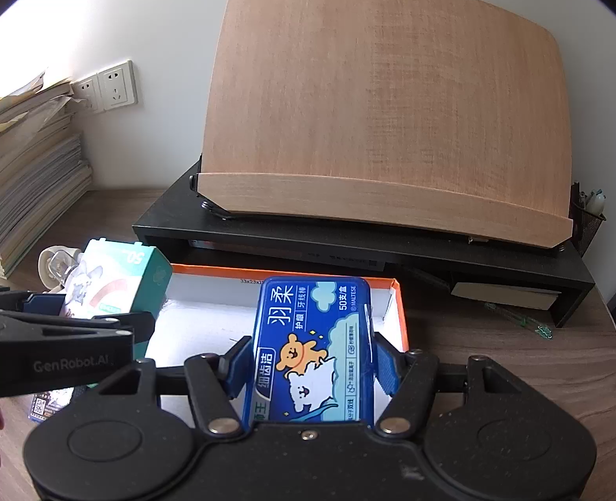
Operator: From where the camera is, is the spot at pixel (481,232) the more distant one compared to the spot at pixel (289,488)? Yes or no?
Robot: yes
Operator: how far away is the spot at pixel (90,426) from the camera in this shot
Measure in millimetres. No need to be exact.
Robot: about 43 mm
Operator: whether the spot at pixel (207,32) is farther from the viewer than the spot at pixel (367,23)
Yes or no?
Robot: yes
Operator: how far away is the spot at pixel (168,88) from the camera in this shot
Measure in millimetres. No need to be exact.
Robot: about 374 mm
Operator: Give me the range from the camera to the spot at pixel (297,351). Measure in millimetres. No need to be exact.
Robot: about 118 mm
